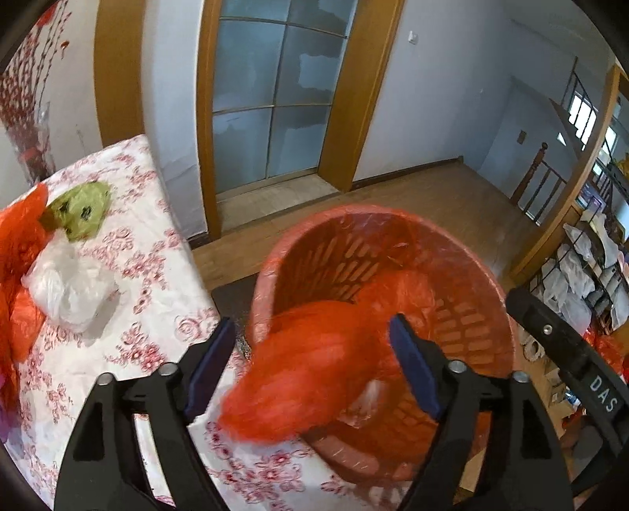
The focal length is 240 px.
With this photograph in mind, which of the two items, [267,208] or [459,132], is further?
[459,132]

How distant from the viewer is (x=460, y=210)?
1.98 meters

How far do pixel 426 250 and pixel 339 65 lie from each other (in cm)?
150.9

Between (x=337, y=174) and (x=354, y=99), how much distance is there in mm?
559

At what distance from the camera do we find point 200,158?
83.1 cm

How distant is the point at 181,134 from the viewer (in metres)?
0.71

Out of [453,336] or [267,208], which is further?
[267,208]

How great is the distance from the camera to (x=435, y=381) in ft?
0.21

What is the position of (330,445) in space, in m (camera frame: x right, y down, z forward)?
(0.010, 0.112, 0.111)

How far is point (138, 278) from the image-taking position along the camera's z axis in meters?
0.15

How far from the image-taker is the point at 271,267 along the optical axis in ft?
0.64

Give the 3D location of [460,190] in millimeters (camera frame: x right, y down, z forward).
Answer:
(1678, -741, 2322)

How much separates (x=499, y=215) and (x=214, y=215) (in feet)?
9.52

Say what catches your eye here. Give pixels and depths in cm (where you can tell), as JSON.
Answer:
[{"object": "red bin", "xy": [464, 315], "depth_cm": 26.8}, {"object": "red bag", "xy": [307, 362]}, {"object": "bench", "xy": [130, 251], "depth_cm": 16.7}]

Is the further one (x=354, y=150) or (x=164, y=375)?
(x=354, y=150)

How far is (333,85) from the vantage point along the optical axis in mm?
1291

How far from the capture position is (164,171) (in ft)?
2.52

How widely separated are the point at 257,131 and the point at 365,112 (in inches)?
25.45
